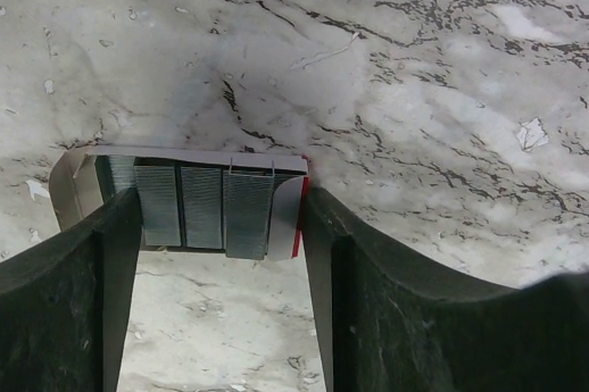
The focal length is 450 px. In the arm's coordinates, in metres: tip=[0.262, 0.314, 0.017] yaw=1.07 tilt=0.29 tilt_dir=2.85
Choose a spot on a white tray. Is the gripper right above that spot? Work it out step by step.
White tray: at (73, 190)
Spot straight below the gripper: (222, 195)
Gap right in the image ≈ -0.050 m
Gap up in the image ≈ 0.000 m
Image right, in the arm's axes = (cos(yaw), sin(yaw)) = (cos(1.07), sin(1.07)) = (0.480, 0.877)
Image up, in the arm's axes = (-sin(yaw), cos(yaw)) = (-0.877, 0.480)
Move = gap right × image right + gap up × image up = -0.050 × (0.480, 0.877) + 0.000 × (-0.877, 0.480) = (-0.024, -0.044) m
Target = tip + move = (0.262, 0.314) + (-0.024, -0.044) = (0.238, 0.270) m
Length of the move = √((-0.024)² + (-0.044)²) = 0.050 m
Lined up (within 0.02 m)? 0.050 ≥ 0.02, so no
